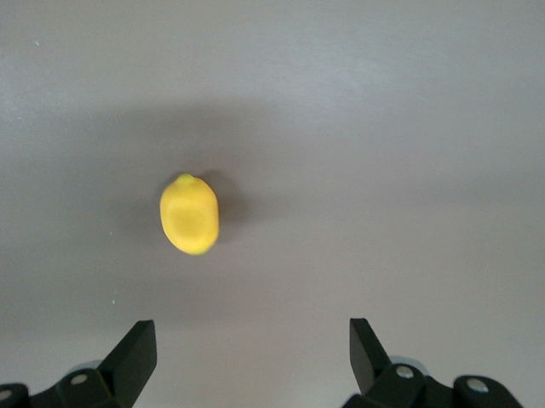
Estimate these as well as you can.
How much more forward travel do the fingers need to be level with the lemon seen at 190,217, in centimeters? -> 18.6 cm
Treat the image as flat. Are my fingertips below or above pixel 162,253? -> below
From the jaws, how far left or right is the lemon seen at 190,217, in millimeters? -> 76 mm to the left
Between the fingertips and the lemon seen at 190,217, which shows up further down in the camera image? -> the fingertips
